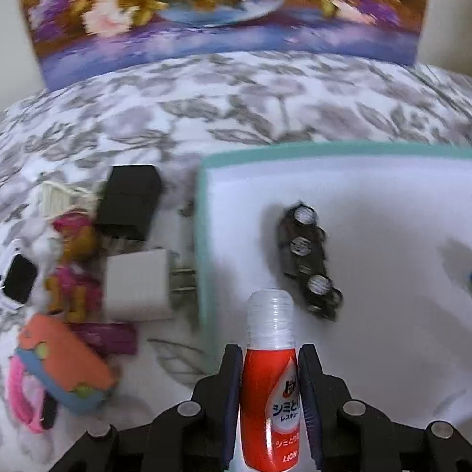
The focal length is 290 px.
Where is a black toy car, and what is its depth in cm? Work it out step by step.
Position in the image: (309, 260)
Endpoints: (291, 206), (321, 317)
Span in pixels = sqrt((321 - 291)**2 + (317 - 206)**2) = 115 px
Physical span ~ 6.7 cm
Distance from the camera = focal length * physical span / span in pixels = 290 * 6.7 / 115 = 16.9 cm
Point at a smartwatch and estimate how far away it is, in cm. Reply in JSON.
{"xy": [17, 278], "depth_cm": 16.9}
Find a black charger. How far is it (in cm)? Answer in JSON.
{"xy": [128, 201], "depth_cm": 18.5}
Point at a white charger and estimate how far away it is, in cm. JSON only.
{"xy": [141, 284], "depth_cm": 16.2}
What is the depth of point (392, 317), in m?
0.177
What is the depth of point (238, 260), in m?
0.193
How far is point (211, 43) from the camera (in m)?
0.301
